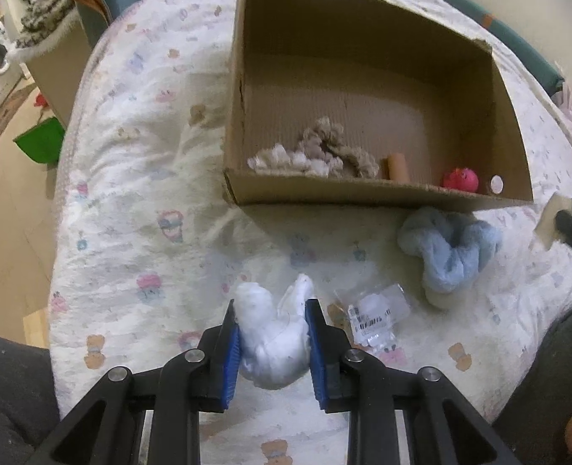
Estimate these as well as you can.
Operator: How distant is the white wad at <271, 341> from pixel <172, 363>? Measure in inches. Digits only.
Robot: 1.5
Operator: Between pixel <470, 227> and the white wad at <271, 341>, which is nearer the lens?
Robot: white wad at <271, 341>
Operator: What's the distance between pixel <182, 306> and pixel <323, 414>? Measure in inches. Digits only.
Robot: 5.1
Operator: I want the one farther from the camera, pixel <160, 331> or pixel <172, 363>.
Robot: pixel <160, 331>
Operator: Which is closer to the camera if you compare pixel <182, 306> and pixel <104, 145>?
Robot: pixel <182, 306>
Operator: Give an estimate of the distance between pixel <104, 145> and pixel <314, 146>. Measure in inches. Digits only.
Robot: 8.4
